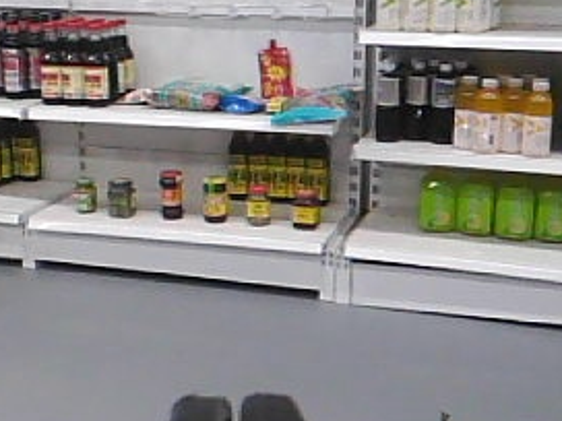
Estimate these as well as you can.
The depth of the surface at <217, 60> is 3.10 m.
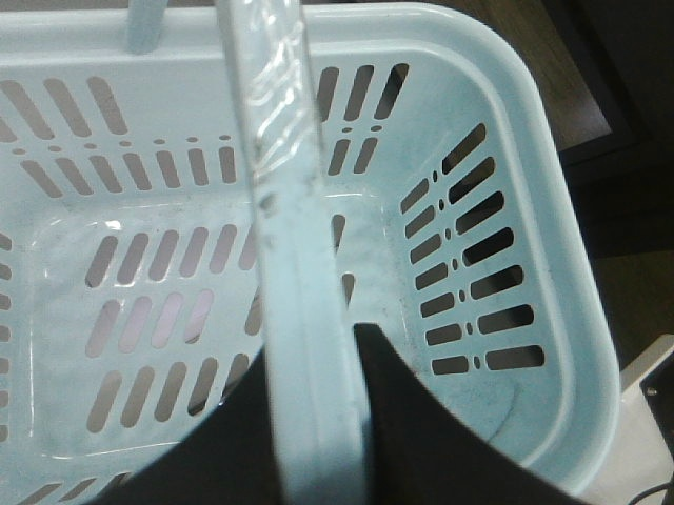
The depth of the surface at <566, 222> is 0.20 m.
